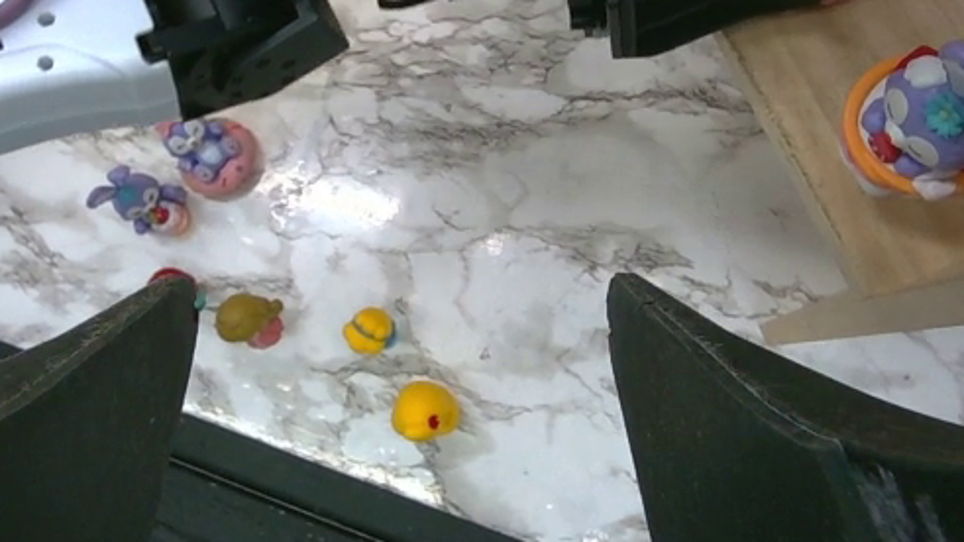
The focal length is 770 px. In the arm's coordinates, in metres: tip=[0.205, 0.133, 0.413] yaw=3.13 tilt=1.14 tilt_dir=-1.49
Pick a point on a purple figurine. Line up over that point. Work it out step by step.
Purple figurine: pixel (937, 124)
Going straight down, the gripper lands at: (542, 364)
Offset right in the picture ≈ 0.147 m
Offset up in the picture ≈ 0.061 m
Picture right, in the arm's axes = (cos(yaw), sin(yaw)) = (cos(3.13), sin(3.13)) = (-1.000, 0.012)
Picture up, in the arm's axes = (-sin(yaw), cos(yaw)) = (-0.012, -1.000)
Move = offset right × picture right + offset up × picture up = 0.147 × (-1.000, 0.012) + 0.061 × (-0.012, -1.000) = (-0.148, -0.059) m
New position = tip + move = (0.205, 0.133) + (-0.148, -0.059) = (0.057, 0.074) m
Length of the move = √((-0.148)² + (-0.059)²) = 0.159 m
Already lined up (within 0.02 m)? 0.159 ≥ 0.02, so no
